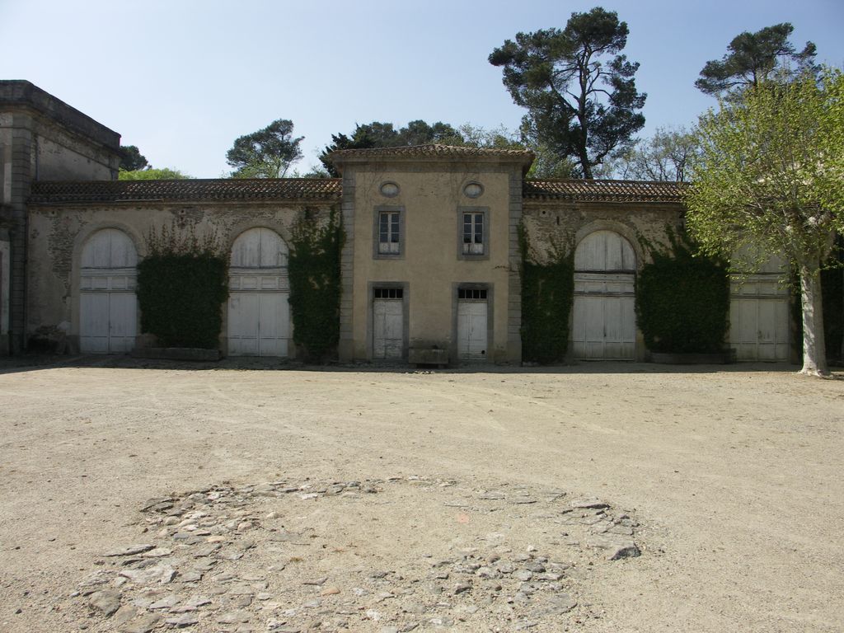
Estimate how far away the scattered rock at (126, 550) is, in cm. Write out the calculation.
Endpoints: (105, 556), (155, 545)
Real size ≈ 32.6 cm
Size in pixels = √((155 - 105)² + (556 - 545)²) = 51 px
Focal length ≈ 640 px
Distance from the camera = focal length · real size / size in pixels = 640 · 32.6 / 51 = 409.1 cm
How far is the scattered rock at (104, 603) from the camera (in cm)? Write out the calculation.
Endpoints: (88, 603), (121, 603)
Real size ≈ 17.3 cm
Size in pixels = 121 - 88 = 33 px
Distance from the camera = focal length · real size / size in pixels = 640 · 17.3 / 33 = 335.5 cm
